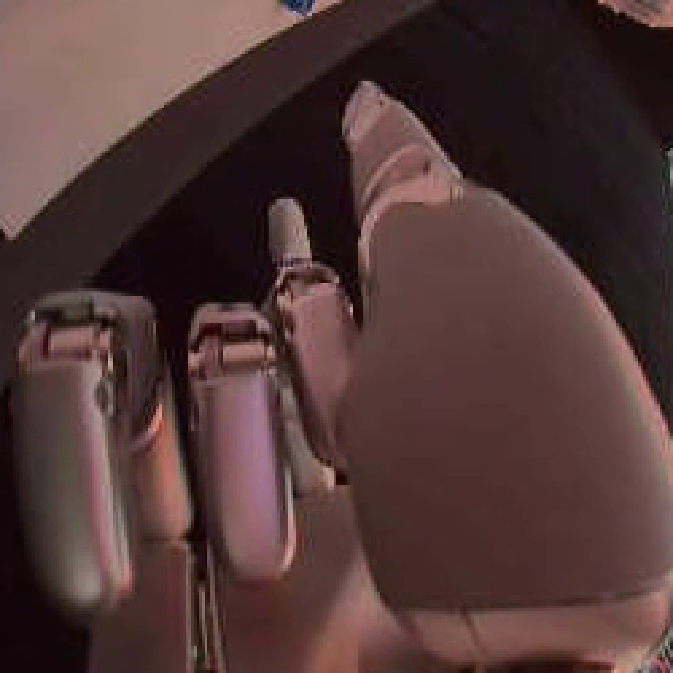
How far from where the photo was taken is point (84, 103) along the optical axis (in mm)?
152

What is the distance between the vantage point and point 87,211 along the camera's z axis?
0.224 metres

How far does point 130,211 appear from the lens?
0.919 feet

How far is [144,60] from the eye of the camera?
168 mm

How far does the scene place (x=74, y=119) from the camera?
0.503 ft

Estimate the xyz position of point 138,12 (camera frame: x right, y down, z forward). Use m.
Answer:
(-0.105, -0.123, 0.138)

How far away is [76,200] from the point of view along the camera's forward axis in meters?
0.205

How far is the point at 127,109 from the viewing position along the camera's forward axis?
0.187 m

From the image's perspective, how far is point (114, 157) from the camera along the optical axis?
0.706 ft

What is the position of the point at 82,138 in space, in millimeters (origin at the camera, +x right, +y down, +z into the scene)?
(-149, -83, 168)

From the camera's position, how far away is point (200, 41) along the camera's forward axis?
197mm
